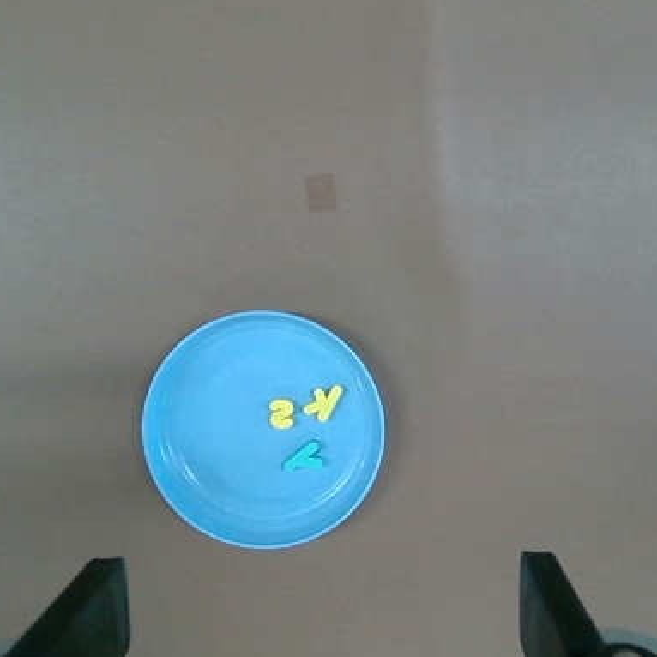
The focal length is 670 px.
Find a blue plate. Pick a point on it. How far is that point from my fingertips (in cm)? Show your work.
Where the fingertips would meet: at (327, 567), depth ≈ 16.4 cm
Blue plate: at (263, 476), depth ≈ 56.4 cm
Forward = object depth - fingertip depth = 56.4 - 16.4 = 40.0 cm
Right of the fingertips ≈ -7.9 cm
Down from the fingertips ≈ 7.3 cm
Distance = √(forward² + right² + down²) = √(40.0² + (-7.9)² + 7.3²) = 41.4 cm
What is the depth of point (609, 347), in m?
0.565
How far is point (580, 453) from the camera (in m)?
0.573
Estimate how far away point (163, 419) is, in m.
0.550
